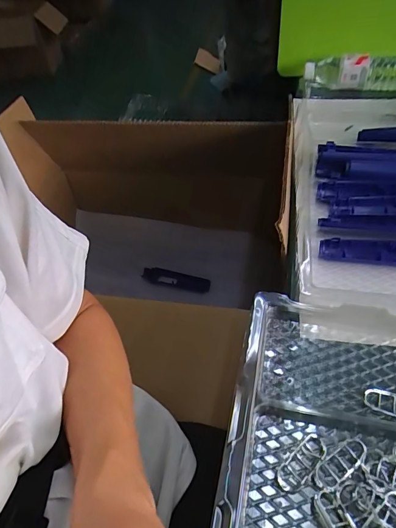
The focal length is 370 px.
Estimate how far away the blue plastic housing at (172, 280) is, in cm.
89.3
